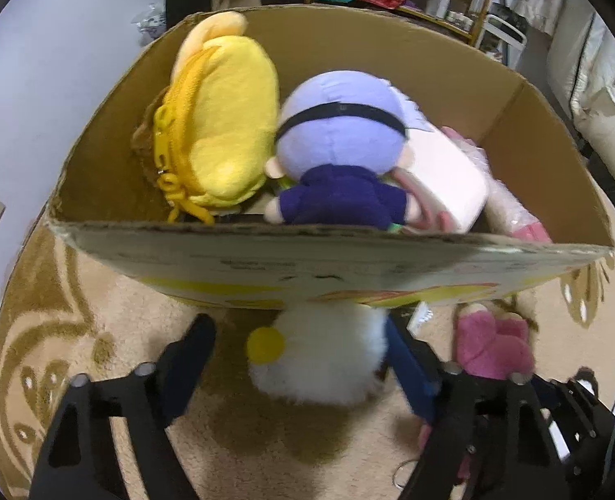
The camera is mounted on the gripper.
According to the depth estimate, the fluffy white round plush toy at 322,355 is 9.8 cm from the camera.
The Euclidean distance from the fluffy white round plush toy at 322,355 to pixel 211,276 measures 5.8 cm.
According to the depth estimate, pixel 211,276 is 6.5 cm from the camera.
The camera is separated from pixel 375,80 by 10.2 cm.
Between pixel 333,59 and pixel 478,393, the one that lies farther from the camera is pixel 333,59.
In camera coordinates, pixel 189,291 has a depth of 9.2 cm.
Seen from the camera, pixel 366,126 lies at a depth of 9.4 cm.
